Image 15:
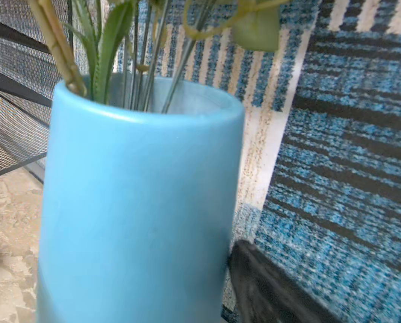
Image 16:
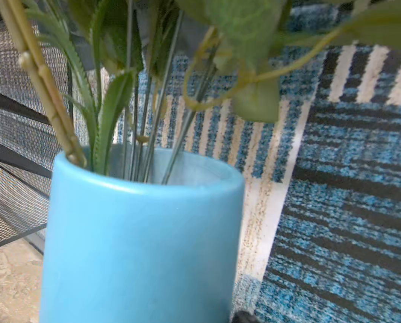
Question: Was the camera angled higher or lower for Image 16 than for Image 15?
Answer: Higher

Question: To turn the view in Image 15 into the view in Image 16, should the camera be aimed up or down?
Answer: Up

